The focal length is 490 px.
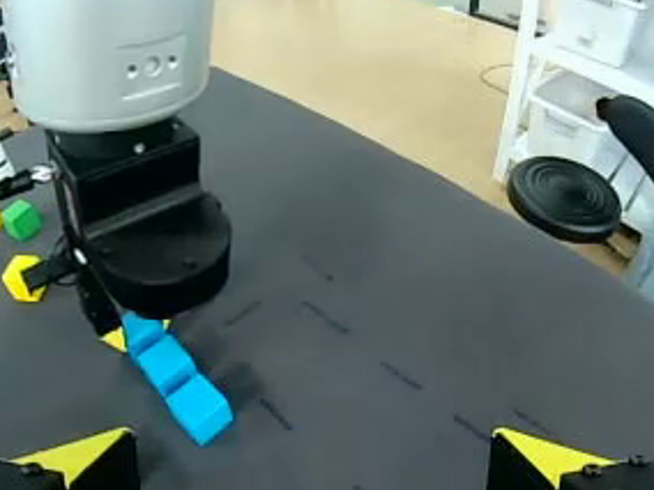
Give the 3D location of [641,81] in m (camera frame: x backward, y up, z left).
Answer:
(-1.151, 0.490, -0.914)

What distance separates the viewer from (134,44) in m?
0.165

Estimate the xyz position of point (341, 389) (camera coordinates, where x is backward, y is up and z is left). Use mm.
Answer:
(-330, -101, -10)

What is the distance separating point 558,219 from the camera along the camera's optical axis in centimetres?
105.6

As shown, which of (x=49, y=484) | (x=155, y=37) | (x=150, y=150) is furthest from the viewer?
(x=150, y=150)

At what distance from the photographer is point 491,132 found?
198.5 cm

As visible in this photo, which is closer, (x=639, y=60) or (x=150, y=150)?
(x=150, y=150)

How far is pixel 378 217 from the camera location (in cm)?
46.0

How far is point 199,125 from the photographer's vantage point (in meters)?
0.605

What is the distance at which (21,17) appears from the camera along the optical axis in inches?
5.87

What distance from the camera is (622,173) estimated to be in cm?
118.4

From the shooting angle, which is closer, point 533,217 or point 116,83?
point 116,83

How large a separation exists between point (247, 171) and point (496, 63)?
8.114ft

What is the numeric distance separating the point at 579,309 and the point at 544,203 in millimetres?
806

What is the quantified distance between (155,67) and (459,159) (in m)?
1.775

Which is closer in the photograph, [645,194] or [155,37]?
[155,37]

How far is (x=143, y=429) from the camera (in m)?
0.306

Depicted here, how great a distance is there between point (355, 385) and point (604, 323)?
0.219 m

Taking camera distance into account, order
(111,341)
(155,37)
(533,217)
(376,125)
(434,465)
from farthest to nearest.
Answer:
(376,125)
(533,217)
(111,341)
(434,465)
(155,37)

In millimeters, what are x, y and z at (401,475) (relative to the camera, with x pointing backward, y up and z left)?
(-282, -145, -47)

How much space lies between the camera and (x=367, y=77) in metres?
2.369

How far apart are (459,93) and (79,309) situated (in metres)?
2.211

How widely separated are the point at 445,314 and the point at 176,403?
0.214 m
